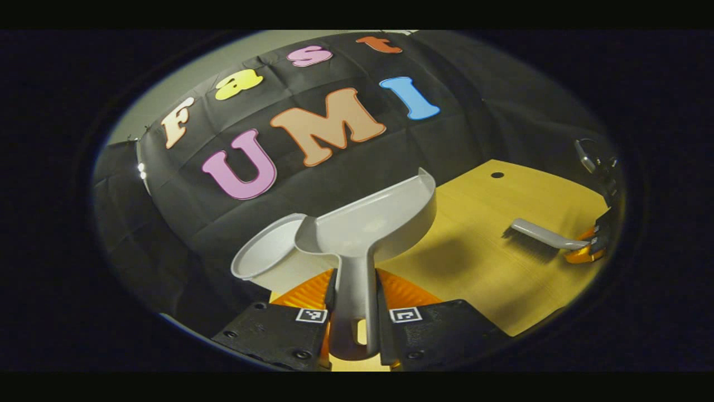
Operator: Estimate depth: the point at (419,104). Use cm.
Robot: 54.1
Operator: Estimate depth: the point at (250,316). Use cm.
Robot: 5.5
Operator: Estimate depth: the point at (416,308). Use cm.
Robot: 6.7
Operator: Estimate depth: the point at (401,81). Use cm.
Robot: 48.3
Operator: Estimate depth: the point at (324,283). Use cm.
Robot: 10.5
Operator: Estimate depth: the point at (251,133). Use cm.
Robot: 48.2
